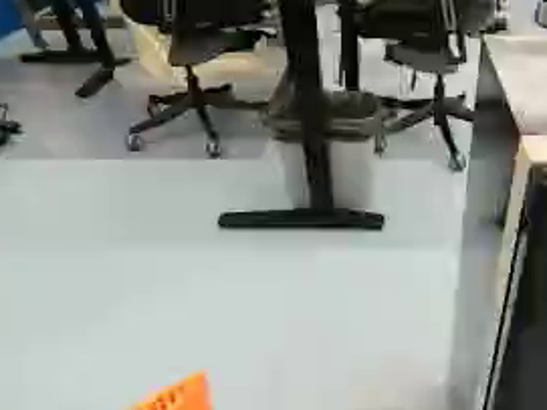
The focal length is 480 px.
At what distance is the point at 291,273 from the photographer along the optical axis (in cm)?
150.9

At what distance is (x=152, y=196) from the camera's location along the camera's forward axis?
6.626 ft

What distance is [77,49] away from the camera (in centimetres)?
364.2

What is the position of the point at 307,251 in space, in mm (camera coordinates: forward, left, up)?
(1592, -113, -152)

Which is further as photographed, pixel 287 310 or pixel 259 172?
pixel 259 172

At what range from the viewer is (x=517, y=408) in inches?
19.58

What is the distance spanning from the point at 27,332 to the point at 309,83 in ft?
3.35

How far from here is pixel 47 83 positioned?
3.30 metres

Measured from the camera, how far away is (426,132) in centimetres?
220.8

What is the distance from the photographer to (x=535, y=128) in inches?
16.75

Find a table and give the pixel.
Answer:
(321, 207)

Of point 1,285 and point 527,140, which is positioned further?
point 1,285

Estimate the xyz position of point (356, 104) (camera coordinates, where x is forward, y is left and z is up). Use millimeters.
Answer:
(1630, -276, 329)

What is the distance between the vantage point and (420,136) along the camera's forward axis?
218.1cm

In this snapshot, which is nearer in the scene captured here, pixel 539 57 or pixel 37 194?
pixel 539 57

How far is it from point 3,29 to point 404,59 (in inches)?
138.12

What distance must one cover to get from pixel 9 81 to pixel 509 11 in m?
3.52

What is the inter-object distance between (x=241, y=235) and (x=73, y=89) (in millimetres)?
1867
